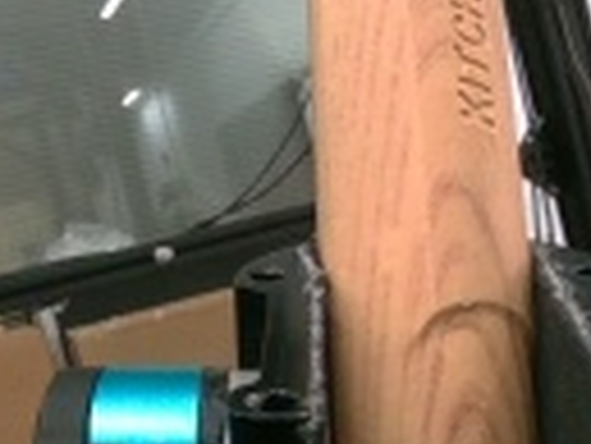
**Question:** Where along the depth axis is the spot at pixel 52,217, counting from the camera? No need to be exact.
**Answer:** 289cm.

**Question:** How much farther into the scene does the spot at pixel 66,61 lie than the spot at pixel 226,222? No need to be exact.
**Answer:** Approximately 171cm.

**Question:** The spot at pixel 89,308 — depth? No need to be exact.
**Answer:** Roughly 202cm from the viewpoint.

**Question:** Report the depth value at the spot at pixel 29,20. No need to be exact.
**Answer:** 291cm.

